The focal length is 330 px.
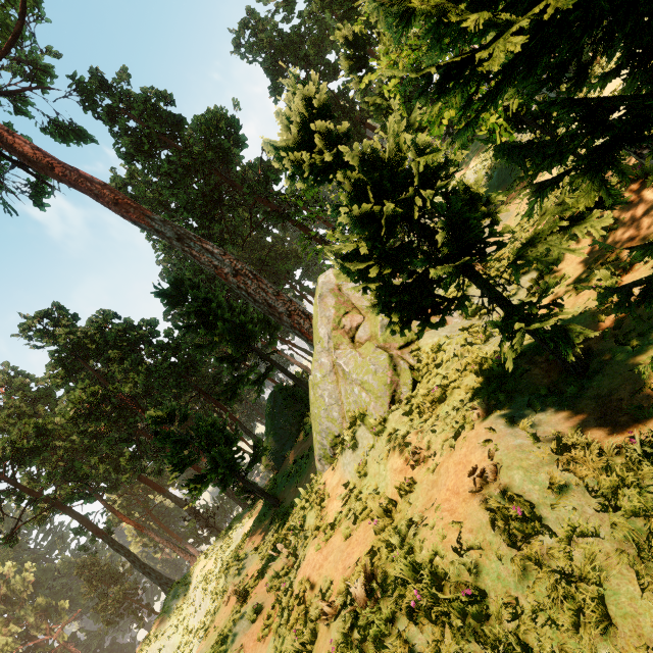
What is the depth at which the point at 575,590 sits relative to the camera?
3.16 meters

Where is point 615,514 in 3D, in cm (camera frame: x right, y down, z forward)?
(293, 191, 331)

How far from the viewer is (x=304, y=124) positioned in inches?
170

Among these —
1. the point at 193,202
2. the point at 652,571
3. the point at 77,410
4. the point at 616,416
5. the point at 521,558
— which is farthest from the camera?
the point at 77,410

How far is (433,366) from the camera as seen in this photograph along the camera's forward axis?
8781 millimetres

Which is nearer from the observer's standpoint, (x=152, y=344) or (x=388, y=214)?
(x=388, y=214)

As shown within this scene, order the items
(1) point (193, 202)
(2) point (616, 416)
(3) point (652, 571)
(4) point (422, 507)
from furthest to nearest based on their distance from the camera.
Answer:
(1) point (193, 202) → (4) point (422, 507) → (2) point (616, 416) → (3) point (652, 571)

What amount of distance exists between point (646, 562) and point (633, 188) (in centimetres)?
870

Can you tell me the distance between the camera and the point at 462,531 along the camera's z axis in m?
4.41

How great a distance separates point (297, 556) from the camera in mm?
9938

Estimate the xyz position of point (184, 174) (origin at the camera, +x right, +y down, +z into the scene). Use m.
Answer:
(-10.50, -11.18, 24.09)

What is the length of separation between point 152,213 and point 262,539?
1782 cm

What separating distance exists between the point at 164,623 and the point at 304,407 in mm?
23715

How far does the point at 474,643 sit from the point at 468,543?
3.16ft

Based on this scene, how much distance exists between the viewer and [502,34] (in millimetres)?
1825

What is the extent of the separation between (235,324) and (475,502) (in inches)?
746

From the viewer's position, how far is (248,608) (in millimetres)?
10336

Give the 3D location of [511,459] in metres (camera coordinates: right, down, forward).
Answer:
(2.49, 1.79, 4.40)

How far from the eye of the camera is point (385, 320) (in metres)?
10.8

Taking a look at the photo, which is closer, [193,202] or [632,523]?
[632,523]

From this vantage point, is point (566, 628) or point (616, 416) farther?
point (616, 416)

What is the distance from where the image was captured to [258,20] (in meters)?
42.8

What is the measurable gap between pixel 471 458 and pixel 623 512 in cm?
194
